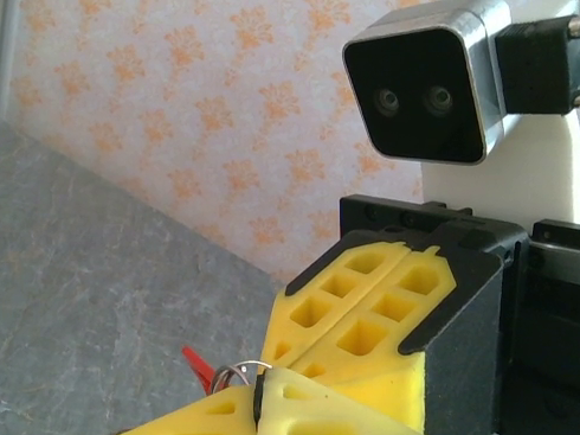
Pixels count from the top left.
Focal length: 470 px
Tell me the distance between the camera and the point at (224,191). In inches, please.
~27.0 inches.
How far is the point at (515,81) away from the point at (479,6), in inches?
~0.8 inches.
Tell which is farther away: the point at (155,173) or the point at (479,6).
The point at (155,173).
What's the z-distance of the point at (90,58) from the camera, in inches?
~25.0 inches.
